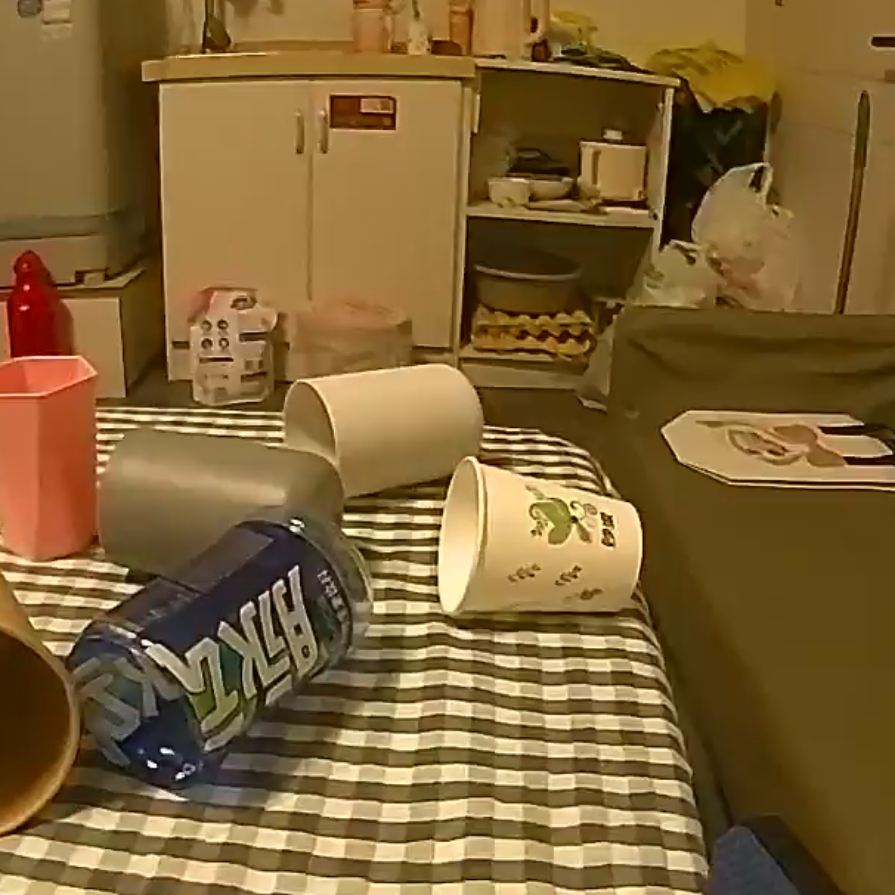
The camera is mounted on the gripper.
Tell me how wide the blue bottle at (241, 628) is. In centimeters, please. Around 6.0 cm, I'd say.
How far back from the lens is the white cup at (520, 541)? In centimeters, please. That's 38.4 cm.
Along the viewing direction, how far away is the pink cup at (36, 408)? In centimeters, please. That's 41.7 cm.
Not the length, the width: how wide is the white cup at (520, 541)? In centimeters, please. Looks like 5.8 cm.
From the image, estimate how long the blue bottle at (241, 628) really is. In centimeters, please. around 12.1 cm
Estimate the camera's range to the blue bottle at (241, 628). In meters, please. Estimated at 0.310 m.
